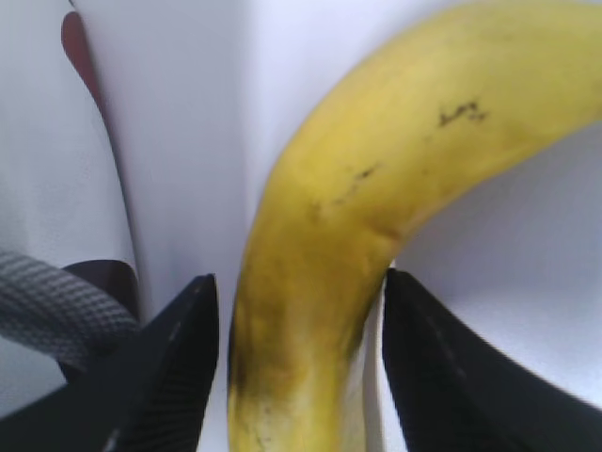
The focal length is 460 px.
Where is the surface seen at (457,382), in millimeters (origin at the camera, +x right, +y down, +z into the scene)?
(24, 27, 72)

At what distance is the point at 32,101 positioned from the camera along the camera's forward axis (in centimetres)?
14.8

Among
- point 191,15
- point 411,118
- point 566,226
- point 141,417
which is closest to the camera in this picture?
point 141,417

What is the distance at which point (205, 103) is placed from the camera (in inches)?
6.18

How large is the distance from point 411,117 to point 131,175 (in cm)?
12.4

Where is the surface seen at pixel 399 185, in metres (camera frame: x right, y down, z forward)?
(0.019, -0.005, 0.092)

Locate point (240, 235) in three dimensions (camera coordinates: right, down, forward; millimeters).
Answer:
(-22, 9, 160)

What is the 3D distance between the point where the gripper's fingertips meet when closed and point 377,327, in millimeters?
23

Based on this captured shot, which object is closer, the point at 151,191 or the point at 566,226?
the point at 566,226

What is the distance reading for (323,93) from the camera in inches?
5.29

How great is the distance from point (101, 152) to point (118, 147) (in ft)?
0.057

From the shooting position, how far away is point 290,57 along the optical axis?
13.9cm

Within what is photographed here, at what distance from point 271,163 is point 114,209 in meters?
0.059

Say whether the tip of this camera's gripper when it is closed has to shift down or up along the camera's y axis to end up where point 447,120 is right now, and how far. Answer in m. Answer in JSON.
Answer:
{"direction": "up", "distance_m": 0.042}

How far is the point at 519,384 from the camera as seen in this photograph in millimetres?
71

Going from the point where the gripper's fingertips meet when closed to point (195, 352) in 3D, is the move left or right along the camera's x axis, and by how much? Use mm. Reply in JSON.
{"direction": "left", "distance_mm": 22}

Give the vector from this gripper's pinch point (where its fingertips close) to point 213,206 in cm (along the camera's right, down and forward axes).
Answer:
(-3.1, -2.6, 4.3)

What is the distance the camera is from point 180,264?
177mm

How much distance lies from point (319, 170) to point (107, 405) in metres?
0.056

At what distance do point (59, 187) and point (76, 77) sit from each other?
1.55 inches

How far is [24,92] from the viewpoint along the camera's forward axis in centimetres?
14.7

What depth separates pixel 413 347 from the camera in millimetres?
94

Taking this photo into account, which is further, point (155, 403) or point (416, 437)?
point (416, 437)

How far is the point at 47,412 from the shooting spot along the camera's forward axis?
0.064 metres

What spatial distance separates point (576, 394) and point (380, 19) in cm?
10.9

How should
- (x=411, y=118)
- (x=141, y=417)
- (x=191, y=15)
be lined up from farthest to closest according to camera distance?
(x=191, y=15) > (x=411, y=118) > (x=141, y=417)

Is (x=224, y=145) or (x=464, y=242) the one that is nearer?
(x=464, y=242)
